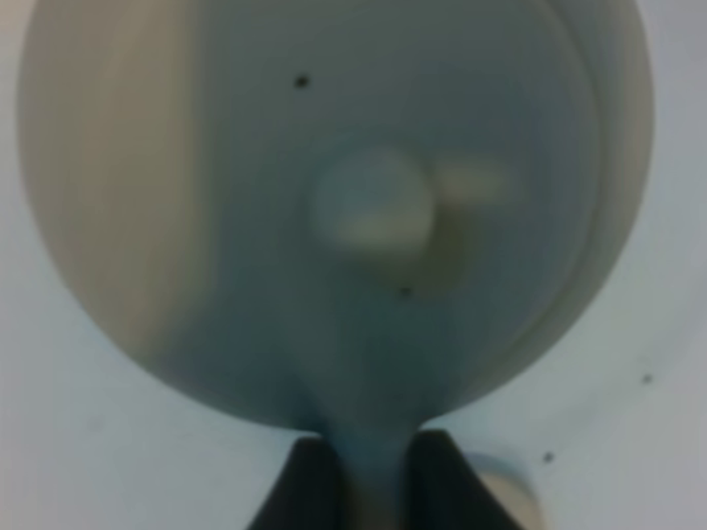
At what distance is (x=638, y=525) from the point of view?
406mm

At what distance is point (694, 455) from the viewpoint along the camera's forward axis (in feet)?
1.34

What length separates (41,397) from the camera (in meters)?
0.27

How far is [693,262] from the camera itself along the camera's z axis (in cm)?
37.7

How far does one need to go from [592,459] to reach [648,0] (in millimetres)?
203

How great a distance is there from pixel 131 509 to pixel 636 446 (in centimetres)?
23.6

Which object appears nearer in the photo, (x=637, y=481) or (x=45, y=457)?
(x=45, y=457)

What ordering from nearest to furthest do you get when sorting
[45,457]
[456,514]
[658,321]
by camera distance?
[456,514], [45,457], [658,321]

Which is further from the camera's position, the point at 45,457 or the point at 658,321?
the point at 658,321

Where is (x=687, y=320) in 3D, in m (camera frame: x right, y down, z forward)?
(0.157, 0.026, 0.385)

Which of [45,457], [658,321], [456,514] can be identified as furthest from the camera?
[658,321]

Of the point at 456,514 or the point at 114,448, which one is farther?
the point at 114,448

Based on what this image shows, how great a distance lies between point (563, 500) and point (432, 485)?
0.30 meters

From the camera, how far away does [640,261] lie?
14.34 inches

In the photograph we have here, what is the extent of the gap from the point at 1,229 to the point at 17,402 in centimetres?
5.8

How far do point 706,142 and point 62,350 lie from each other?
0.28m

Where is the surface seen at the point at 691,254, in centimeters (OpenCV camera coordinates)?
(15.5, -0.5, 37.6)

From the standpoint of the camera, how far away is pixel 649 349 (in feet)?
1.24

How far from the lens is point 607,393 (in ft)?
1.23

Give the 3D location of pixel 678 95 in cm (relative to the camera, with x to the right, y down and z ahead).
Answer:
(14.0, -7.3, 35.2)

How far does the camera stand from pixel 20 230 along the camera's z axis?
0.25m

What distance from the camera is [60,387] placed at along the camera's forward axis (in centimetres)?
27.0

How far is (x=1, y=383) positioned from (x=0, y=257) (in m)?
0.04
